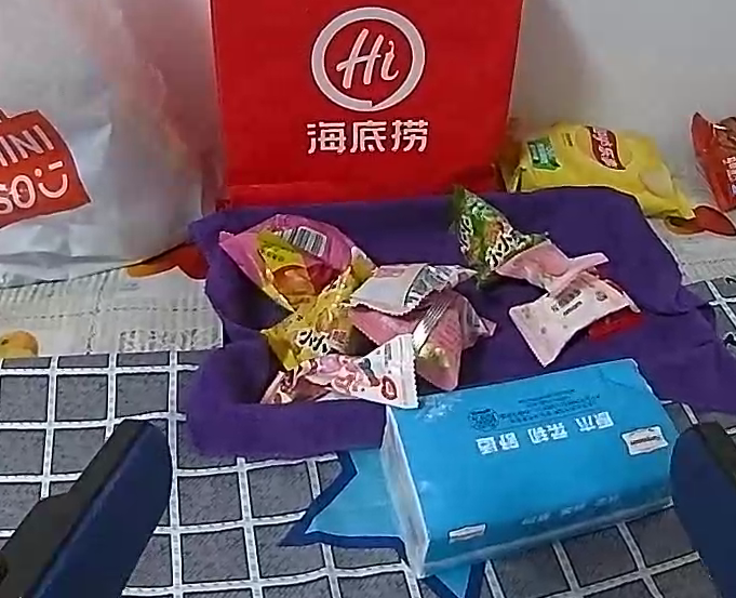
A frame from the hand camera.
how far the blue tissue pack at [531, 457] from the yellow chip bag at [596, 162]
Around 35.7 centimetres.

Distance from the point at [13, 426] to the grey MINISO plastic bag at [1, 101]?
My estimate is 21.5 centimetres.

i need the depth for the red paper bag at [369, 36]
45.4 centimetres or so.

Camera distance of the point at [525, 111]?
63.9 centimetres or so.

